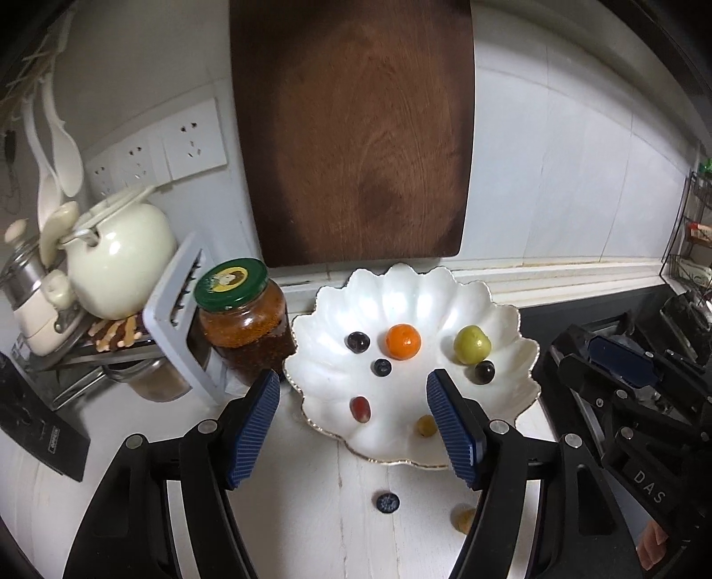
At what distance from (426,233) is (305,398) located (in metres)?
0.243

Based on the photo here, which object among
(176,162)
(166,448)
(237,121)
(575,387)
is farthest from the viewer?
(176,162)

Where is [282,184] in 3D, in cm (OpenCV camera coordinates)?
(-8.0, -13.5, 28.5)

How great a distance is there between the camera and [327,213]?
312mm

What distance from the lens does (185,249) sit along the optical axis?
0.274 meters

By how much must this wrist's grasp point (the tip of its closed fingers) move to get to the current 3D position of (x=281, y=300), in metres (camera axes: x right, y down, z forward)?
(-0.077, -0.037, 0.161)

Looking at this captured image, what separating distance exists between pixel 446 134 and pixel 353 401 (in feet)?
1.037

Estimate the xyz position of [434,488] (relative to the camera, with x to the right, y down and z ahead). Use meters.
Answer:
(0.083, 0.186, 0.218)

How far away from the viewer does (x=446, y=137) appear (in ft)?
0.836

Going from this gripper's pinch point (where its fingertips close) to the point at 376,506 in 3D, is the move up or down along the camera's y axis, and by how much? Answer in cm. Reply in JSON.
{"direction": "down", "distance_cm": 16.3}

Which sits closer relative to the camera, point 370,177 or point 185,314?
point 185,314

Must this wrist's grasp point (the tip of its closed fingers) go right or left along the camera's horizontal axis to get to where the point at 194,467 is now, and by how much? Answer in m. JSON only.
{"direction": "left", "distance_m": 0.044}

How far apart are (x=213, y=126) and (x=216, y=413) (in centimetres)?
35.4

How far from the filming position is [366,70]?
20.6 centimetres

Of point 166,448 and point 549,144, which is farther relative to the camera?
point 549,144

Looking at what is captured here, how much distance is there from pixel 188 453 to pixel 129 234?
264 millimetres

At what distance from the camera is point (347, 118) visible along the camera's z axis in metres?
0.241

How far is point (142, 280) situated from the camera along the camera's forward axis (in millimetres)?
233

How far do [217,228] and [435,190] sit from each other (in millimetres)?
294

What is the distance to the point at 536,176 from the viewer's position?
12.18 inches

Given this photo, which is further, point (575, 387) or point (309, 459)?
point (309, 459)

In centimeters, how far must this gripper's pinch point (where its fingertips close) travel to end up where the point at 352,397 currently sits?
18.4

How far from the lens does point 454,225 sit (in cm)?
32.6

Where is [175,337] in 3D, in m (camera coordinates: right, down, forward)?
(-0.171, 0.034, 0.222)

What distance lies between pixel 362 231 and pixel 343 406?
8.17 inches

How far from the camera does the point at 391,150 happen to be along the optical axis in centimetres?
26.7

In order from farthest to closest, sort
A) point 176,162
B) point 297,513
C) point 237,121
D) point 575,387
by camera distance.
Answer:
point 176,162
point 237,121
point 297,513
point 575,387
